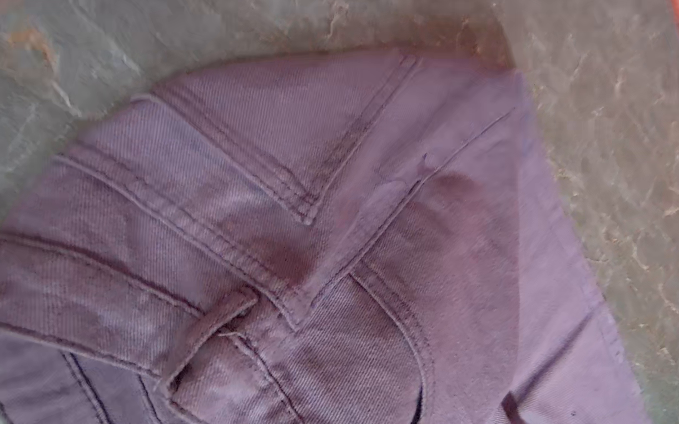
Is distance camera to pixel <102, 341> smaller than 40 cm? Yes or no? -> yes
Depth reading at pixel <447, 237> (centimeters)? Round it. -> 21 cm
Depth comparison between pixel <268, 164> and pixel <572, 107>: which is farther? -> pixel <572, 107>
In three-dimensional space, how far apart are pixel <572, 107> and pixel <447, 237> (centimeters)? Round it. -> 17 cm
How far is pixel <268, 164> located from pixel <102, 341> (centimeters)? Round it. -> 10 cm
